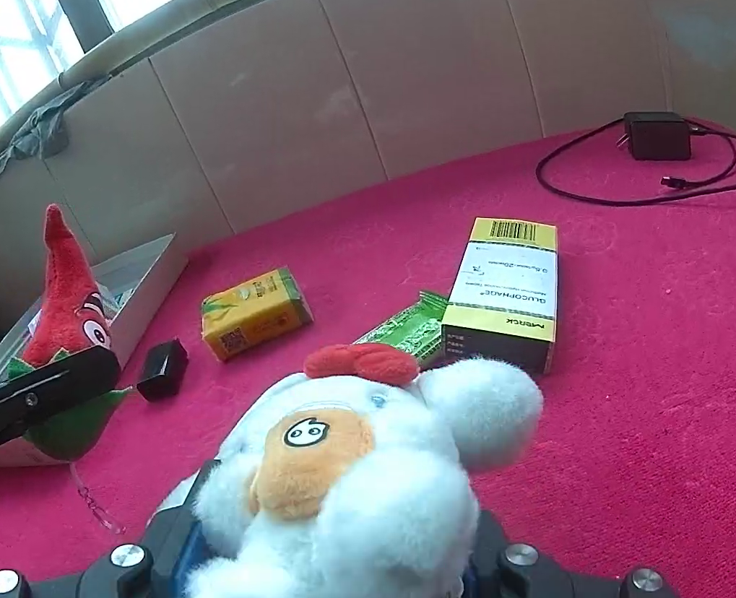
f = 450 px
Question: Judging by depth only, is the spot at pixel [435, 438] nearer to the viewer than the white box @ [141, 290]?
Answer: Yep.

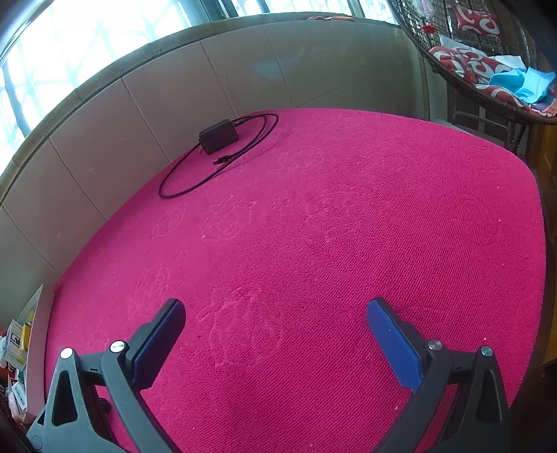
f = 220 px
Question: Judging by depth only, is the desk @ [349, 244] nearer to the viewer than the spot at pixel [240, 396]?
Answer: Nope.

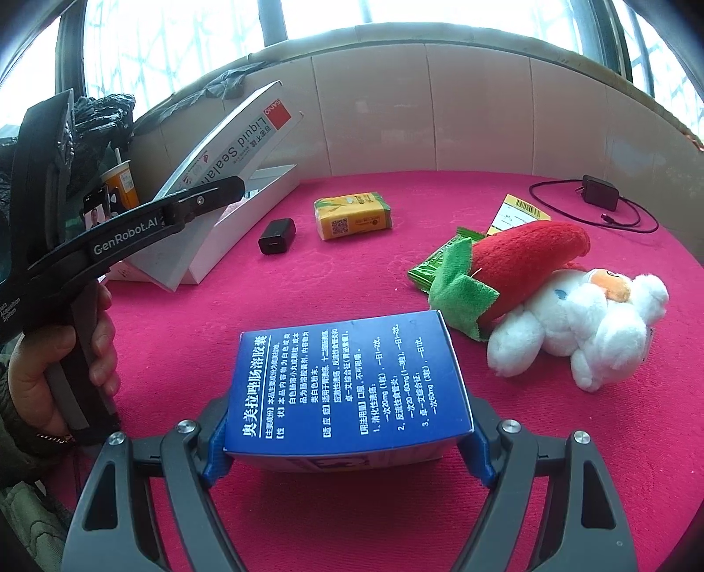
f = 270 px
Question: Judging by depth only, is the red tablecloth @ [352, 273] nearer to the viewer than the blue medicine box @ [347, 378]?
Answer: Nope.

